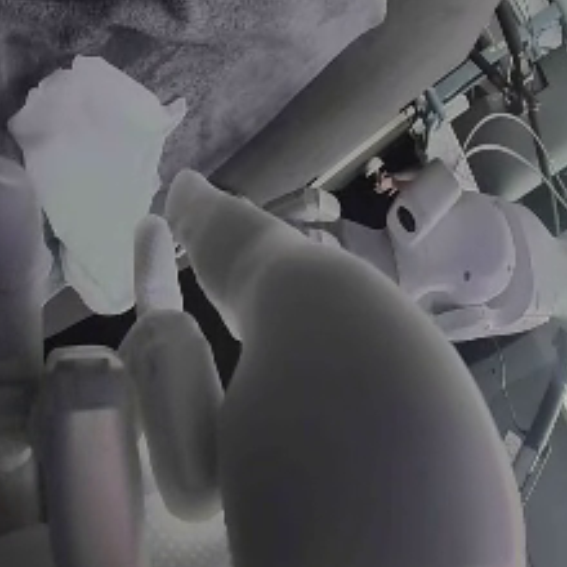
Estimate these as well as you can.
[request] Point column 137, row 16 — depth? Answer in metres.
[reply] Roughly 0.087 m from the viewpoint.
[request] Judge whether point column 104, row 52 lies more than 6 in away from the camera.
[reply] no
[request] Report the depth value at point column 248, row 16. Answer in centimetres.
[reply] 12.6 cm from the camera.
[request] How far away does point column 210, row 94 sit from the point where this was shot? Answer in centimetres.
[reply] 17.6 cm from the camera.
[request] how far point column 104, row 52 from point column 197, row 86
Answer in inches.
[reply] Straight line: 2.5 in.
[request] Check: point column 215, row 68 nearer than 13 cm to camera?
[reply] no
